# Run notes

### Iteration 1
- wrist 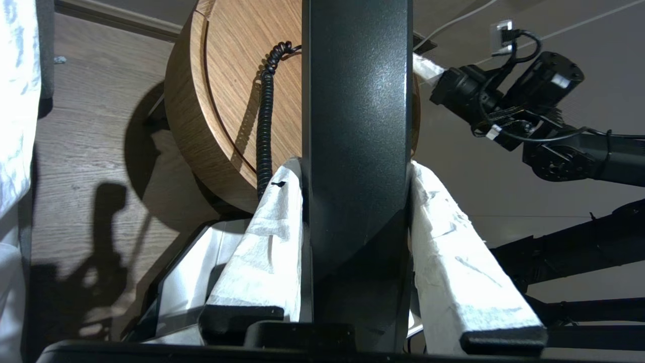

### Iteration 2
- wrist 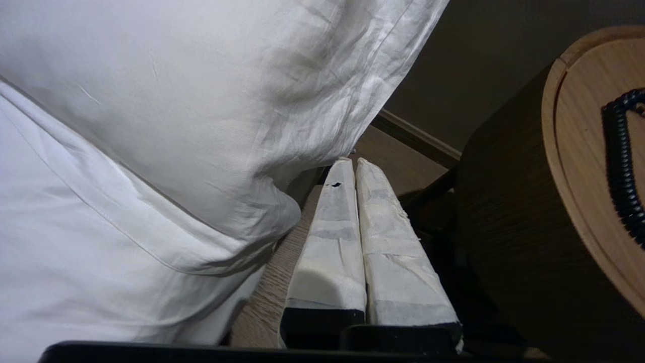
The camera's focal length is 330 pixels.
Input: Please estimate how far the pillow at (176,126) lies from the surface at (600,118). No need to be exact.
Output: That's roughly 40 centimetres.
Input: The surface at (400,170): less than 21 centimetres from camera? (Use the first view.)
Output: yes
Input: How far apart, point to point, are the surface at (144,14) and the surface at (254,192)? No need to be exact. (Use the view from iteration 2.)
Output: The distance is about 13 centimetres.
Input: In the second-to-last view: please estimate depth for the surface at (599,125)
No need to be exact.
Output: It's 77 centimetres away.
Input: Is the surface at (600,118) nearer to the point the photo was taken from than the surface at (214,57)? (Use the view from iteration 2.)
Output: no
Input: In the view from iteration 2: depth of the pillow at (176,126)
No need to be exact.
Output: Close to 20 centimetres.
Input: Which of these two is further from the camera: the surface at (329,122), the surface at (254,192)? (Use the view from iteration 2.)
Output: The farther one is the surface at (329,122).
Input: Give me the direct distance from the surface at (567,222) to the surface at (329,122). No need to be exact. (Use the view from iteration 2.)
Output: Approximately 22 centimetres.
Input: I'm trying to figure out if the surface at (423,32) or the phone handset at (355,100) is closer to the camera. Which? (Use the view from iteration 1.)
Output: The phone handset at (355,100), by the look of it.
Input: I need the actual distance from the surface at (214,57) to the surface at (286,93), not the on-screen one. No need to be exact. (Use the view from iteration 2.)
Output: Roughly 5 centimetres.
